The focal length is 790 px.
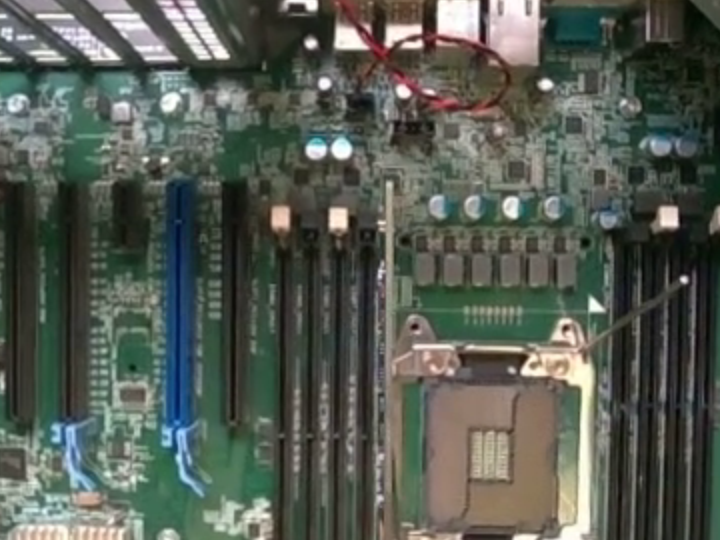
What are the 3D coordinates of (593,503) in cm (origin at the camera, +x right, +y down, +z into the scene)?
(8.7, 8.8, 29.6)

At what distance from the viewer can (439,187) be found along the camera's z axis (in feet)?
0.972

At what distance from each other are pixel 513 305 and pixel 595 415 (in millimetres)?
51

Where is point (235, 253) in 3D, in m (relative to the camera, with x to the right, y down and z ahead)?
(-0.046, -0.006, 0.290)

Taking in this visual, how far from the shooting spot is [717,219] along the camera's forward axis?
27.8 centimetres

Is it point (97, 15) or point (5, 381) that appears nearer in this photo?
point (97, 15)

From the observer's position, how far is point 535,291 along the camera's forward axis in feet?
0.972

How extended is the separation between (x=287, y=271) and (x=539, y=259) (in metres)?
0.093

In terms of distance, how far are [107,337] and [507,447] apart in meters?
0.157

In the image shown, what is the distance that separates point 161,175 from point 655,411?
20.4 cm

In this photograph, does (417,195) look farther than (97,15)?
Yes

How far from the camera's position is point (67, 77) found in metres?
0.295

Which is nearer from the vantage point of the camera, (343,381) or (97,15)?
(97,15)

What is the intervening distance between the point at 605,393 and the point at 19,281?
0.223 meters

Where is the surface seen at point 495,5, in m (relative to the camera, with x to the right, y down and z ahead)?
(0.045, -0.088, 0.267)

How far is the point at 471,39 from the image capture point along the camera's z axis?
0.268 meters

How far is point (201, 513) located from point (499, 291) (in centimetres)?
14.1

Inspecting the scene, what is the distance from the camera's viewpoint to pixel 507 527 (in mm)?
294

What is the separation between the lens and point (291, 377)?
0.294 meters

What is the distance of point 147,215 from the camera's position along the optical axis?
0.969 feet

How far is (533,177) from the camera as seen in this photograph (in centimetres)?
29.6
